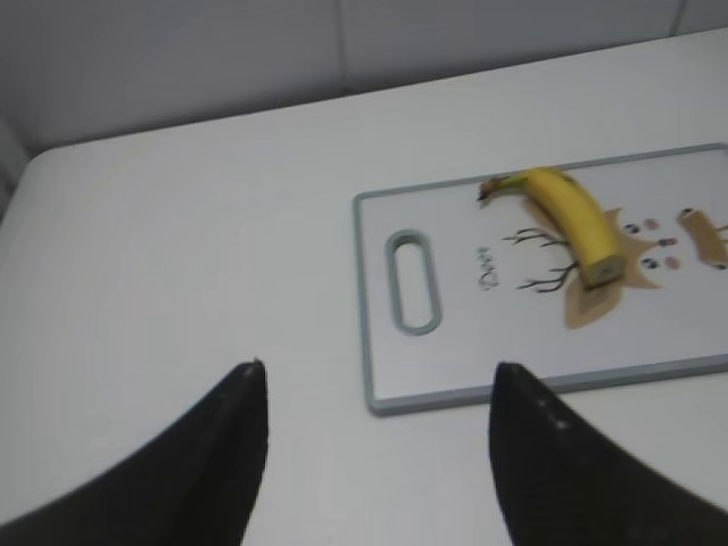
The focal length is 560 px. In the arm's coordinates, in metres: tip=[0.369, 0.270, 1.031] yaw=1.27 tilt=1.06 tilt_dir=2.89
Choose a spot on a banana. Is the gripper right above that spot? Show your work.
Banana: pixel (577, 213)
Where the gripper would land: below the picture
Error right in the picture ~ 0.153 m
Error up in the picture ~ 0.277 m
Picture right, in the arm's axes = (cos(yaw), sin(yaw)) = (cos(1.27), sin(1.27)) = (0.296, 0.955)
Picture up, in the arm's axes = (-sin(yaw), cos(yaw)) = (-0.955, 0.296)
Move = error right * picture right + error up * picture up = 0.153 * (0.296, 0.955) + 0.277 * (-0.955, 0.296) = (-0.219, 0.228) m
Target = tip + move = (0.369, 0.270) + (-0.219, 0.228) = (0.150, 0.498) m
Length of the move = sqrt((-0.219)**2 + 0.228**2) = 0.316 m
Lined up (within 0.02 m)? 0.316 >= 0.02, so no
